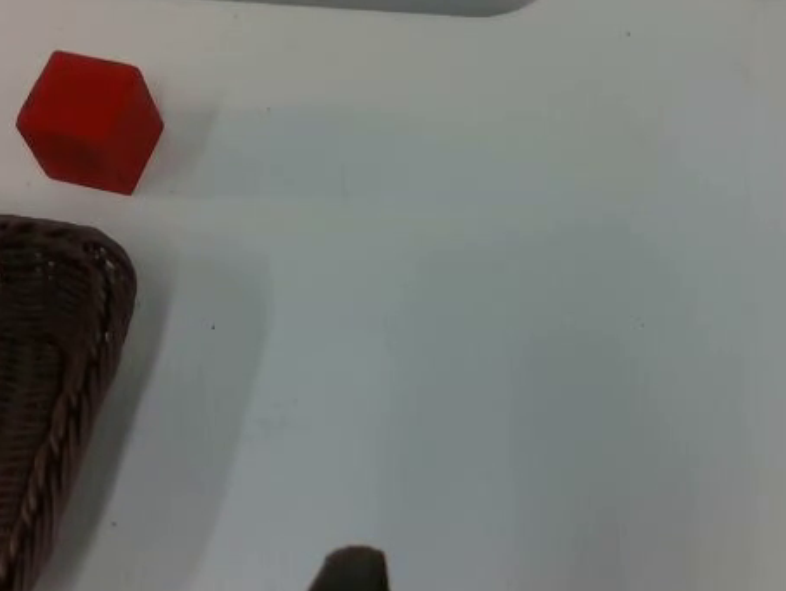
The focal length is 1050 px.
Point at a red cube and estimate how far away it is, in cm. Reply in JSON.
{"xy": [90, 120], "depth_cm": 53.0}
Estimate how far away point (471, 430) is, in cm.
49.2
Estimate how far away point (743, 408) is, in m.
0.491
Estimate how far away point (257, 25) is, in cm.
62.0
